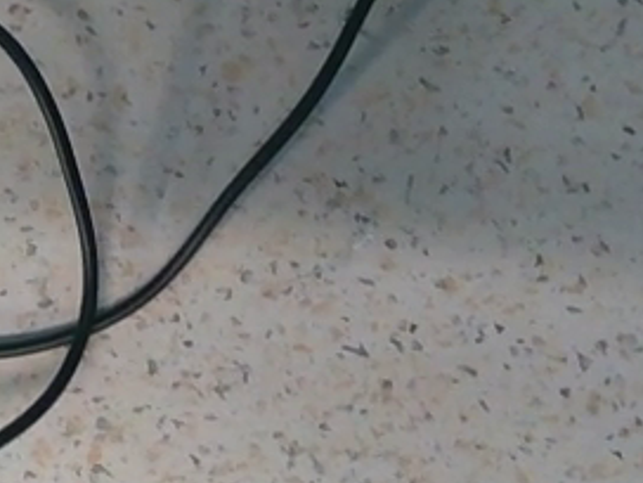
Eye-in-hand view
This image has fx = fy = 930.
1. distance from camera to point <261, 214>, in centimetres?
19.2 cm or so.
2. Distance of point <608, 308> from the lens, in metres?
Close to 0.194 m.
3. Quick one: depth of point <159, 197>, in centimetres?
Its depth is about 19.1 cm.
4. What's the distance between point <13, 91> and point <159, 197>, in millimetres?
Roughly 39 mm in a straight line.
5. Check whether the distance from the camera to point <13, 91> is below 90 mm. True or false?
False
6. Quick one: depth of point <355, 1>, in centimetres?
About 19.3 cm from the camera.
